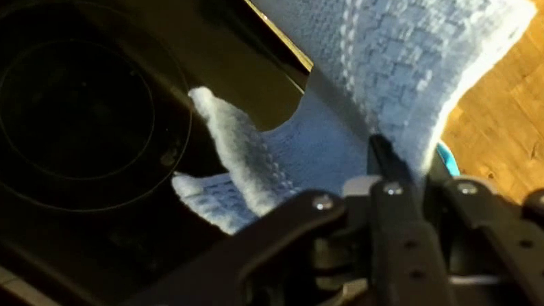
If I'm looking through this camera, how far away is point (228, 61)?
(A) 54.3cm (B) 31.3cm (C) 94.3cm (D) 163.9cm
(A) 54.3cm

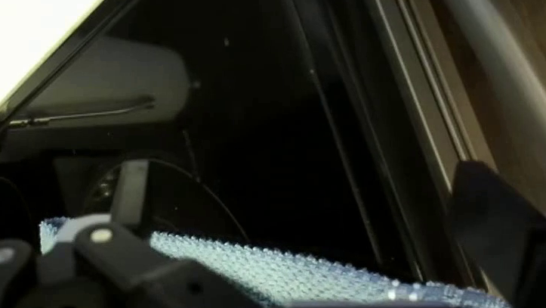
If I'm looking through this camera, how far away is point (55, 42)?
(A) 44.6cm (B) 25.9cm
(A) 44.6cm

